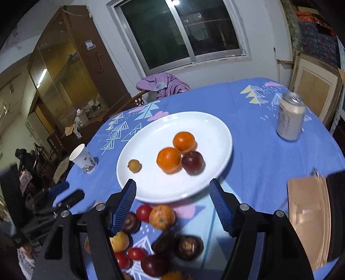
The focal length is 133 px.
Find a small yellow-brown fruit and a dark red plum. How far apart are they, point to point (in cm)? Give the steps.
Small yellow-brown fruit: pixel (134, 166), depth ~ 27.9 cm
Dark red plum: pixel (193, 162), depth ~ 21.8 cm
Offset in the image plane ~ 11.9 cm
Depth offset = 27.9 - 21.8 = 6.1 cm
Straight-line distance = sqrt(offset in the image plane**2 + depth offset**2) = sqrt(11.9**2 + 6.1**2) = 13.4 cm
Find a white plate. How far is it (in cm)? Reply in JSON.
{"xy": [207, 127], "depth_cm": 30.8}
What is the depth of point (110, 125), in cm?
59.2
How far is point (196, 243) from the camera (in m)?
0.140
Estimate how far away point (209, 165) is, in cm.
24.0
